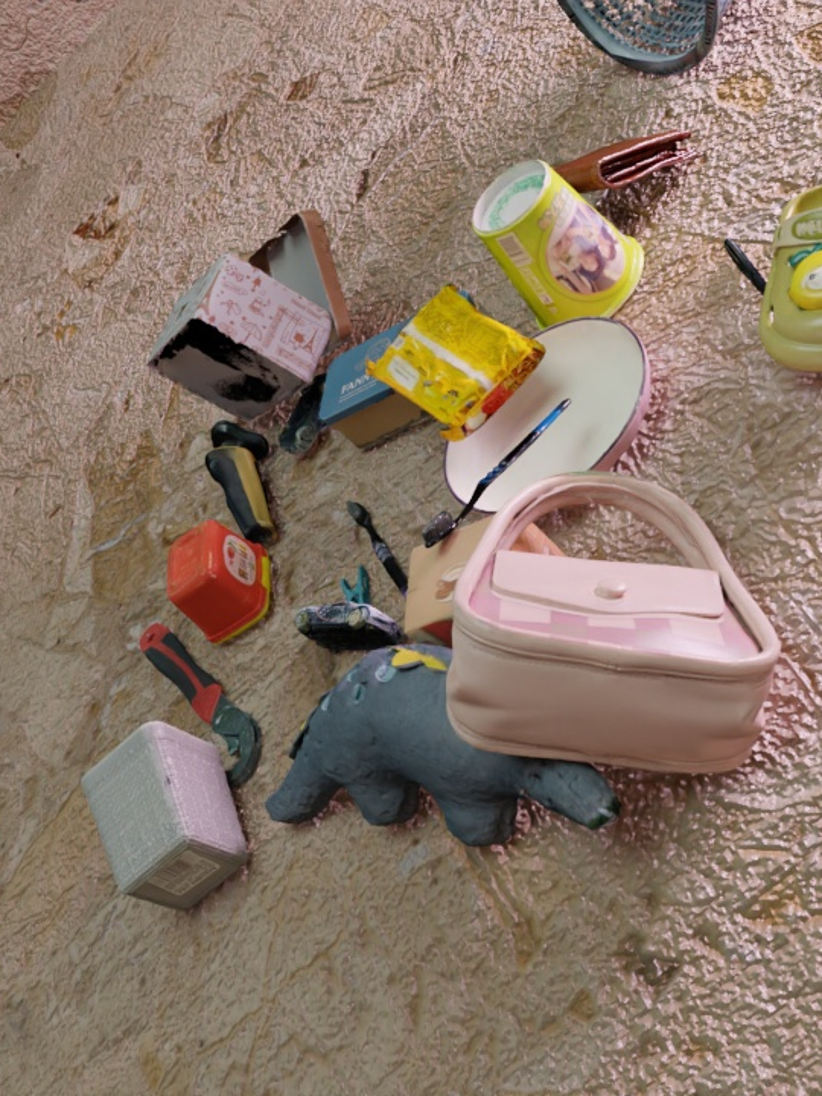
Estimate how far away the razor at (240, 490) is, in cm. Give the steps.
Edge pixels: (236, 423), (246, 538)
Real size across the view ≈ 11.4 cm
Size in pixels = √((246 - 236)² + (538 - 423)²) = 115 px
Focal length ≈ 1400 px
Distance from the camera = focal length · real size / size in pixels = 1400 · 11.4 / 115 = 138.8 cm
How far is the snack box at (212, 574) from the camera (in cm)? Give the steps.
Edge pixels: (216, 520), (216, 643)
Real size across the view ≈ 11.3 cm
Size in pixels = 643 - 520 = 123 px
Distance from the camera = focal length · real size / size in pixels = 1400 · 11.3 / 123 = 128.6 cm
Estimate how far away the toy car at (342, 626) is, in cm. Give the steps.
Edge pixels: (297, 629), (398, 624)
Real size across the view ≈ 8.2 cm
Size in pixels = √((398 - 297)² + (629 - 624)²) = 101 px
Distance from the camera = focal length · real size / size in pixels = 1400 · 8.2 / 101 = 113.7 cm
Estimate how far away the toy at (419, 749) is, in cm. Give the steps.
Edge pixels: (288, 755), (618, 798)
Real size across the view ≈ 22.8 cm
Size in pixels = √((618 - 288)² + (798 - 755)²) = 333 px
Distance from the camera = focal length · real size / size in pixels = 1400 · 22.8 / 333 = 95.9 cm
